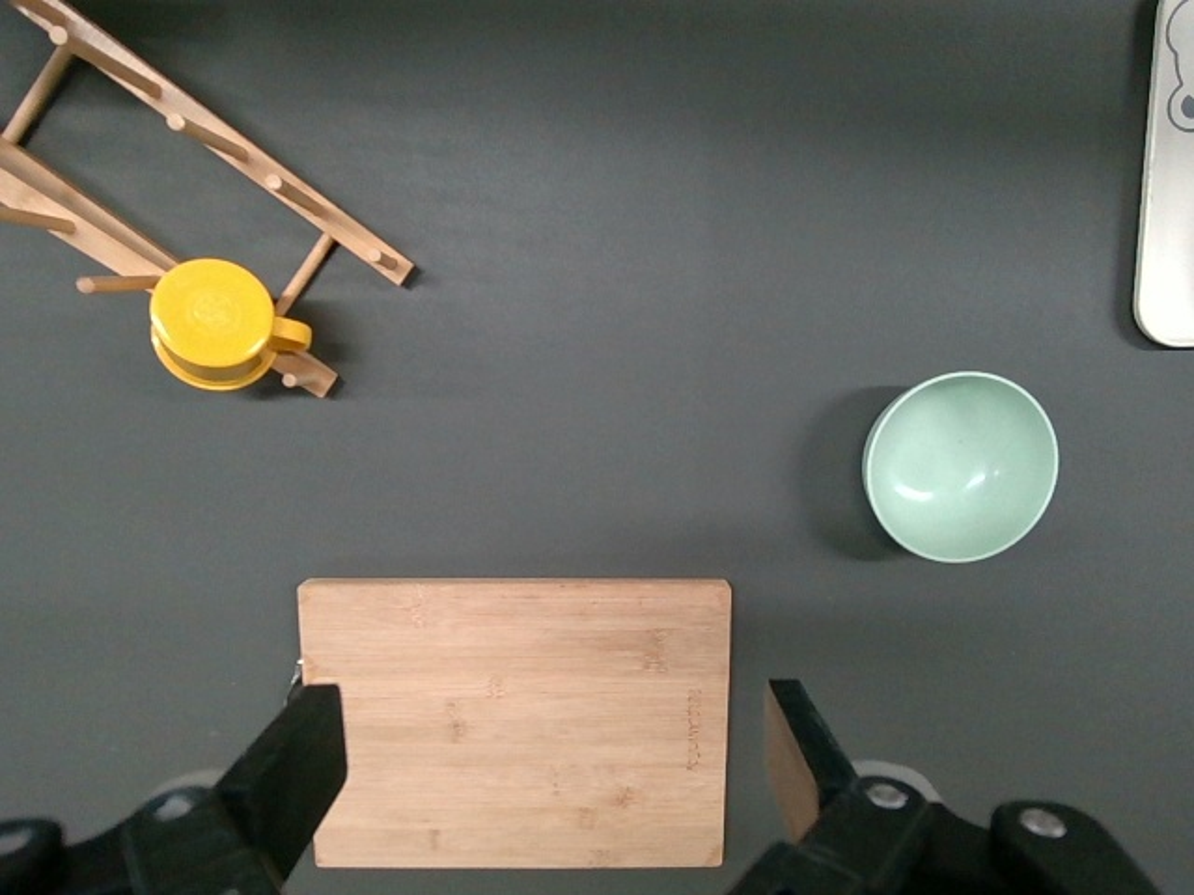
**Tell me which of the yellow cup and the cutting board is more distant from the lens.**
Between the cutting board and the yellow cup, the one that lies farther from the camera is the cutting board.

**Width of the yellow cup greater than 0.039 m?**
yes

